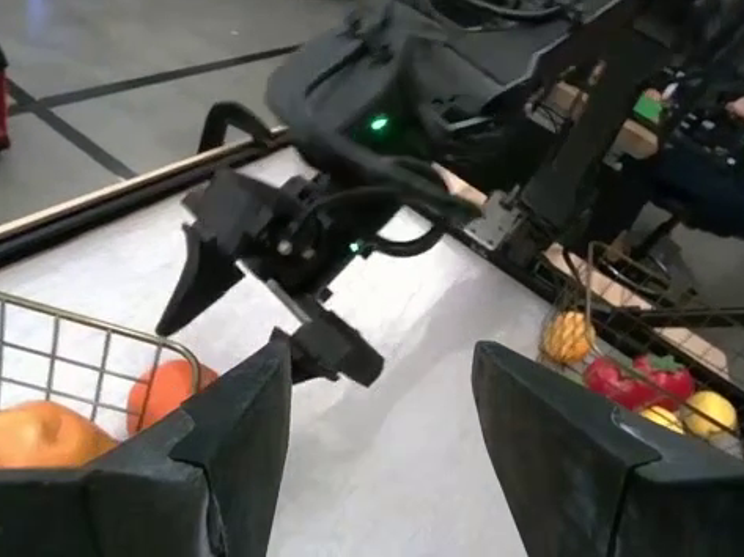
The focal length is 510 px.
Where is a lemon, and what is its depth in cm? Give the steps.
Location: (705, 402)
Opposite edges: (710, 392), (710, 435)
Size in pixels = 435 - 392 = 43 px
Physical size ≈ 4.8 cm
Depth = focal length · physical size / size in pixels = 510 · 4.8 / 43 = 56.9 cm
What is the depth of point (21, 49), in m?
2.206
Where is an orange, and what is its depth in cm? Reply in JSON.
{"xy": [35, 436], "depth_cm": 26.2}
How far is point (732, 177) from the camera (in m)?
1.862
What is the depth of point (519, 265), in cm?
71.7
